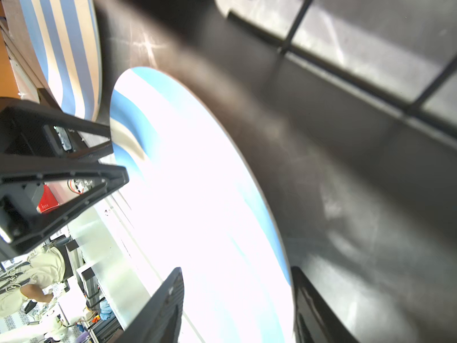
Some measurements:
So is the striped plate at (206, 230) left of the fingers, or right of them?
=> left
